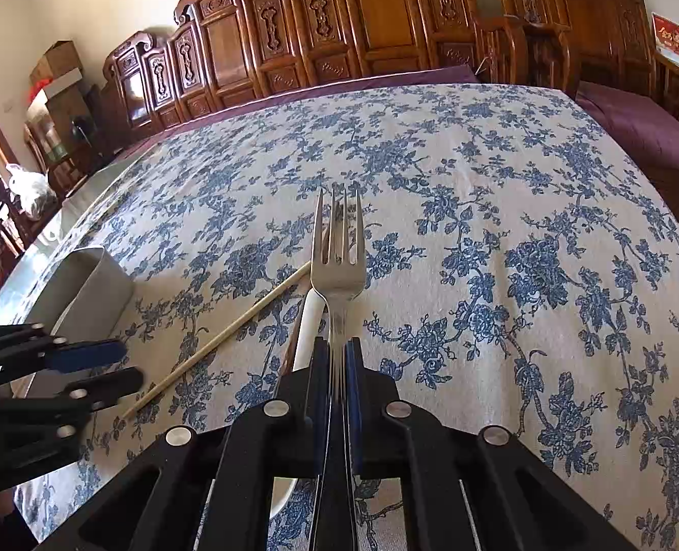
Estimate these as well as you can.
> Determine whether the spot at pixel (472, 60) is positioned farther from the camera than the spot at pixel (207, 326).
yes
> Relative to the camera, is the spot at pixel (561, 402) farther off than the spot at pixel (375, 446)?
yes
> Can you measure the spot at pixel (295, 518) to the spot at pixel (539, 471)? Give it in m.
0.126m
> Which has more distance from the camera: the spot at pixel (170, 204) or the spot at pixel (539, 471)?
the spot at pixel (170, 204)
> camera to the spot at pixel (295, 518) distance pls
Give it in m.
0.123m
